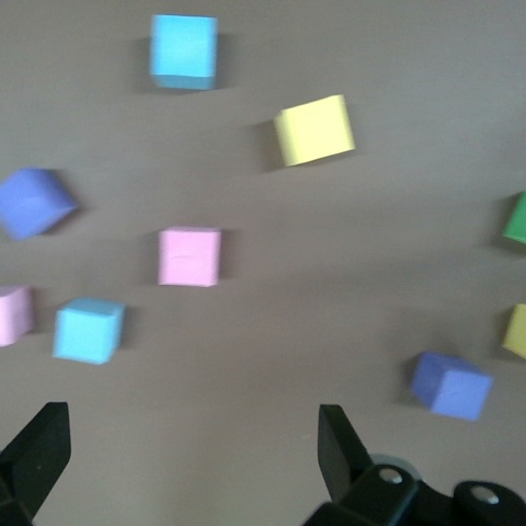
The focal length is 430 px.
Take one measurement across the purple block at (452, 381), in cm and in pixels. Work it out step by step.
True size ≈ 7.8 cm
Opposite edges: (444, 414), (459, 358)
Size in pixels = √((459 - 444)² + (414 - 358)²) = 58 px
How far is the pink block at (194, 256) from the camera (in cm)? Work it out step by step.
True size ≈ 6.7 cm
Opposite edges: (160, 255), (218, 258)
Size in pixels = √((218 - 160)² + (258 - 255)²) = 58 px
Distance from the camera = focal length × true size / size in pixels = 430 × 6.7 / 58 = 49.7 cm
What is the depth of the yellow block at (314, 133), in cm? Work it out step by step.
True size ≈ 6.0 cm
Opposite edges: (307, 103), (321, 157)
Size in pixels = √((321 - 307)² + (157 - 103)²) = 56 px
Distance from the camera = focal length × true size / size in pixels = 430 × 6.0 / 56 = 46.1 cm
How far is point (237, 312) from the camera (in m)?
0.57
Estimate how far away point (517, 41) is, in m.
0.51
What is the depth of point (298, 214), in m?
0.54
